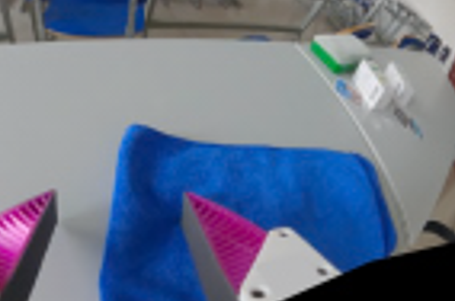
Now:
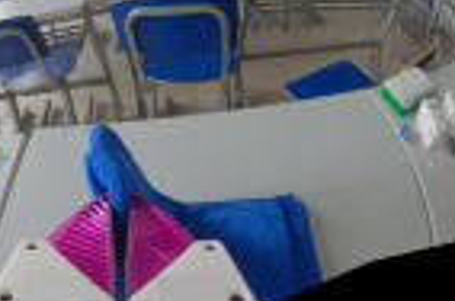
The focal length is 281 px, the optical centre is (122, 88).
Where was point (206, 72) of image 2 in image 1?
[110, 27]
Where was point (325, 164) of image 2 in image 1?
[248, 102]
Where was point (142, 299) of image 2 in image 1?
on the gripper
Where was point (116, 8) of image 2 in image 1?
out of view
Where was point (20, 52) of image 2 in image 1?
out of view
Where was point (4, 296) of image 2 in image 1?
on the gripper
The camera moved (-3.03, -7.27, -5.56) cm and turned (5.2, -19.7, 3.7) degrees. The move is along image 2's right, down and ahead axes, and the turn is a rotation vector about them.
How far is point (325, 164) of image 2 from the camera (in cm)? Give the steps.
In image 1: (248, 102)
Lens distortion: too large to triangulate
Depth: about 28.4 cm
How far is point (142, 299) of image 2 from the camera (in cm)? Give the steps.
In image 1: it moves with the camera, so can't triangulate
Depth: about 6.7 cm
